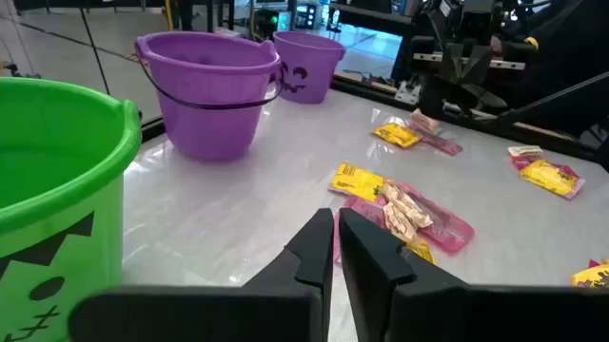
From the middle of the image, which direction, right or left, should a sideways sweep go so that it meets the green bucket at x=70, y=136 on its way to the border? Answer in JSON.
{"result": "left"}
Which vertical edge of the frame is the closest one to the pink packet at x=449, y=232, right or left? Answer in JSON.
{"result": "right"}
